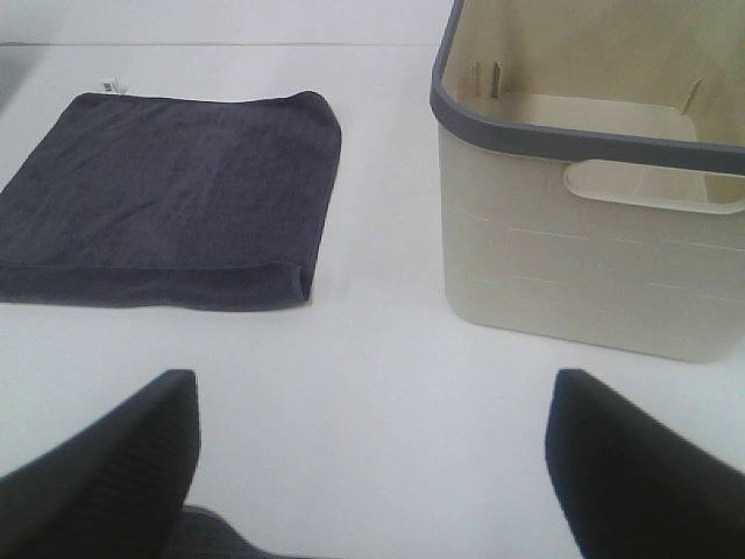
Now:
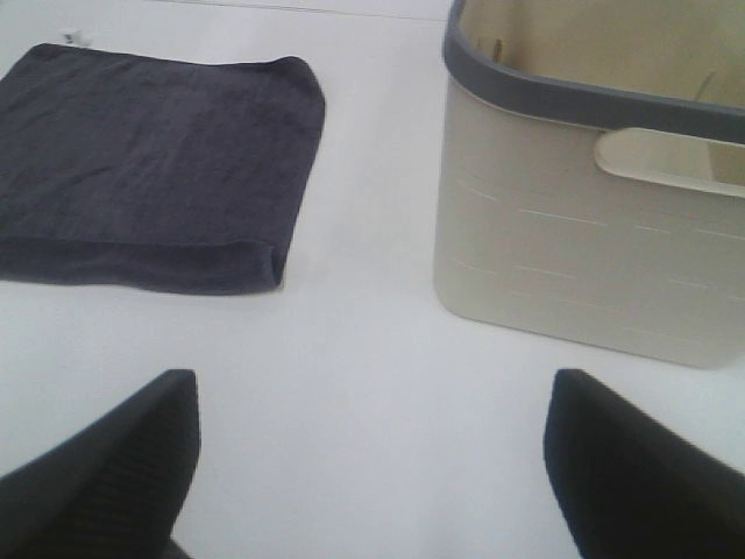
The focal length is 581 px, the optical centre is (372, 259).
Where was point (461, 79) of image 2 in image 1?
[445, 125]
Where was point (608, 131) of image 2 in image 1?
[571, 162]
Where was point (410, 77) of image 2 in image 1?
[417, 101]
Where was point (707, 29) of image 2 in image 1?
[690, 42]
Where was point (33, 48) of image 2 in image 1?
[77, 97]
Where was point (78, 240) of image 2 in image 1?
[131, 269]
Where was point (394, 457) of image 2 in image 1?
[413, 447]
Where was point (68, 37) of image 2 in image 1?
[107, 86]
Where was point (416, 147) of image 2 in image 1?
[425, 167]
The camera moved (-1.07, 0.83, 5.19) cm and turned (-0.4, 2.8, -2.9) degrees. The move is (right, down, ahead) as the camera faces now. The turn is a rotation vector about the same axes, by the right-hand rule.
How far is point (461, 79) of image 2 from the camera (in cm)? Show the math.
Same point in image 1: (445, 125)
Lens distortion: small
Corrected for the turn = (445, 125) rotated by (0.4, -2.8, 2.9) degrees = (423, 125)
Shift in y = 125 - 79 = 46 px
Pixels from centre = 125 - 259 = -134 px
Depth = (focal length * move down - pixels from centre * move ahead) / shift = (581 * 0.83 - (-134) * 5.19) / 46 = (482.23 - (-695.46)) / 46 = 1177.69 / 46 = 25.6 cm
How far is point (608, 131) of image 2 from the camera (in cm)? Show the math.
Same point in image 1: (571, 162)
Lens distortion: small
Corrected for the turn = (571, 162) rotated by (0.4, -2.8, 2.9) degrees = (545, 169)
Shift in x = 545 - 608 = -63 px
Pixels from centre = 545 - 372 = 173 px
Depth = (focal length * move right - pixels from centre * move ahead) / shift = (581 * (-1.07) - 173 * 5.19) / (-63) = (-621.67 - 897.87) / (-63) = -1519.54 / (-63) = 24.1 cm
